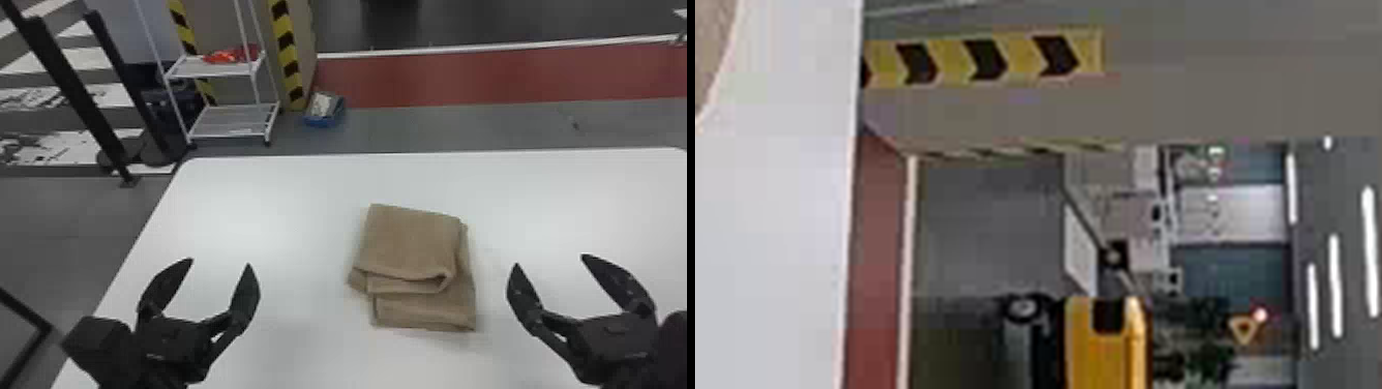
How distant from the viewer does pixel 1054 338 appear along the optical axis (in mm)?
4660

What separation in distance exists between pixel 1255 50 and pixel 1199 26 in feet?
0.50

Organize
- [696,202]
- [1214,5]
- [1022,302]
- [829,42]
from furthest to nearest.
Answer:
[1022,302] → [1214,5] → [829,42] → [696,202]

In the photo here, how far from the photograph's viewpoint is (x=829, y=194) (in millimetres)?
572

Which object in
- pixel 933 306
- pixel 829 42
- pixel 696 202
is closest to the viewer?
pixel 696 202

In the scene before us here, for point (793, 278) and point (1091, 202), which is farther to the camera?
point (1091, 202)

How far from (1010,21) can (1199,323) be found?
11433 millimetres

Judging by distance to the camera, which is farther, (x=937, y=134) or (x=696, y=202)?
(x=937, y=134)

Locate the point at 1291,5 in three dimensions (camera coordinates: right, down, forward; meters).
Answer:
(0.623, -0.465, 2.183)

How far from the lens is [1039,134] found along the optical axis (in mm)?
2814

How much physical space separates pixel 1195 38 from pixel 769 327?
1.87m

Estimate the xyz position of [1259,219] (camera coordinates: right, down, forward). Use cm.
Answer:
(330.9, 36.9, 1317.1)

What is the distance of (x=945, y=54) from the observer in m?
2.35

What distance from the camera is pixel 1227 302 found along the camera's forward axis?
1318.8 cm

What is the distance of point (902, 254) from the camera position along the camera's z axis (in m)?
3.08

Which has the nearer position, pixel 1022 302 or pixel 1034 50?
pixel 1034 50

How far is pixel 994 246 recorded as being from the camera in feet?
14.67

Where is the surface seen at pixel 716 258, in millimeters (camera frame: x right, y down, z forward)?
(-162, 32, 434)

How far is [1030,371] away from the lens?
4785 mm

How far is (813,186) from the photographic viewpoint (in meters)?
0.55

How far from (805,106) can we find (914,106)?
205.3 cm

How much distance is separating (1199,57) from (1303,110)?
53.9 centimetres

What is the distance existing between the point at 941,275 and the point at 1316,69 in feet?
5.95
